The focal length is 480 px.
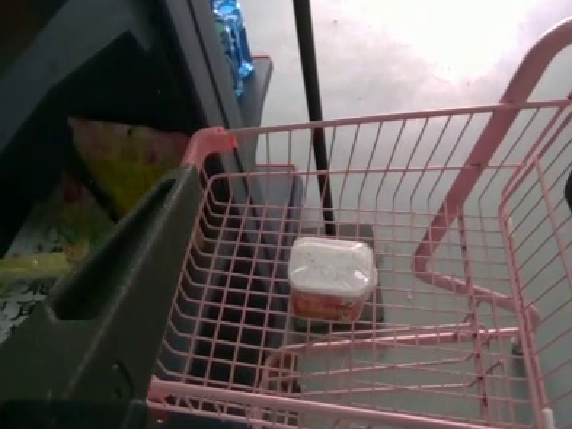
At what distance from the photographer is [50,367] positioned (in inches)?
2.91

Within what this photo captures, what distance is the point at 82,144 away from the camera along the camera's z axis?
664 mm

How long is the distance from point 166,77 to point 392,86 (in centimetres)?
140.3

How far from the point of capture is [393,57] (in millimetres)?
1900

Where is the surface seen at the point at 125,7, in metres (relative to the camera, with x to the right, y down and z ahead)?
(-0.153, -0.199, 0.468)

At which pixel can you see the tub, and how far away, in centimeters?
(331,277), 48.4 centimeters

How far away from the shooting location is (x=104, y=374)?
0.08m

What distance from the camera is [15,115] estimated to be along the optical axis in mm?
339

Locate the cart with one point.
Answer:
(361,153)

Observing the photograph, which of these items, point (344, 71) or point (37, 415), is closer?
point (37, 415)

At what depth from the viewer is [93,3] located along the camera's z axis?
1.377 feet

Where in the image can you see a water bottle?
[227,29]

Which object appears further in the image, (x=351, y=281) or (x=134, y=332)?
(x=351, y=281)

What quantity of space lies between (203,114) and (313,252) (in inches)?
9.96

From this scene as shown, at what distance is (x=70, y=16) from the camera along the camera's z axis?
39.1 centimetres

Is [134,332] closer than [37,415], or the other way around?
[37,415]

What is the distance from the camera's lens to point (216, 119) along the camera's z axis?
66.8 cm

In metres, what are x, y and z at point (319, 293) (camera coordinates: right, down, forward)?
(0.035, 0.080, 0.482)

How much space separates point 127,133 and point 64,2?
0.26 meters

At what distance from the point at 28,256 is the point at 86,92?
284 mm
